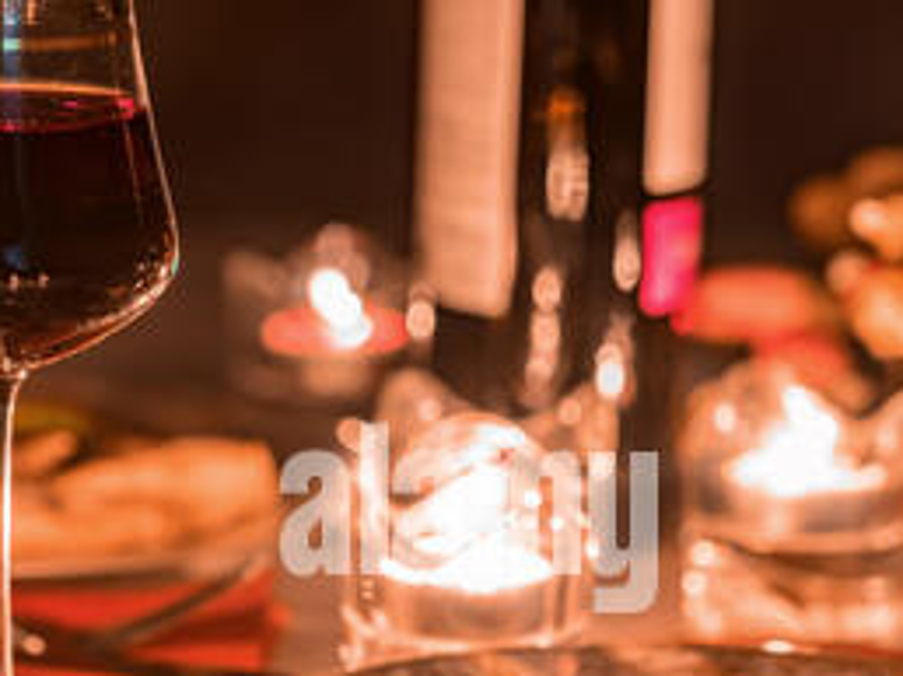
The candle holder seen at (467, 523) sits 1007 mm from the camera.
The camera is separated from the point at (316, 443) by 1248 mm.
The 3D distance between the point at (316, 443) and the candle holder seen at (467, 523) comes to 249 mm.
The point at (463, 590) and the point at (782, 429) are 196 mm apart.
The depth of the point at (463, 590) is 998 mm.
